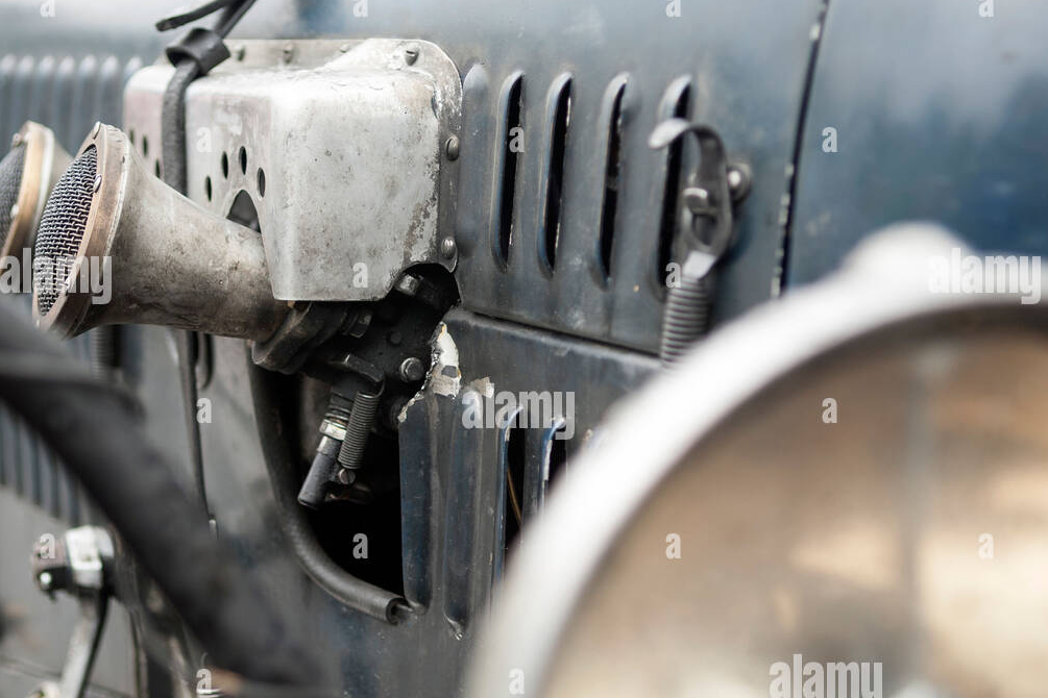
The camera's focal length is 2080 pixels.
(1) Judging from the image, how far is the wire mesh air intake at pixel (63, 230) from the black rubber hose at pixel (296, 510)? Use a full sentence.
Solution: The distance of the wire mesh air intake at pixel (63, 230) from the black rubber hose at pixel (296, 510) is about 289 mm.
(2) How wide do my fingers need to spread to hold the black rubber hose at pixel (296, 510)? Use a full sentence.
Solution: To grasp the black rubber hose at pixel (296, 510), the gripper must open about 19 mm.
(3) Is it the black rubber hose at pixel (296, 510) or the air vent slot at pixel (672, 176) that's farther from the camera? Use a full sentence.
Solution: Of the black rubber hose at pixel (296, 510) and the air vent slot at pixel (672, 176), the one with the larger depth is the black rubber hose.
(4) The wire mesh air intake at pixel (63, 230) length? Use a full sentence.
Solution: The maximum extent of the wire mesh air intake at pixel (63, 230) is roughly 100 mm.
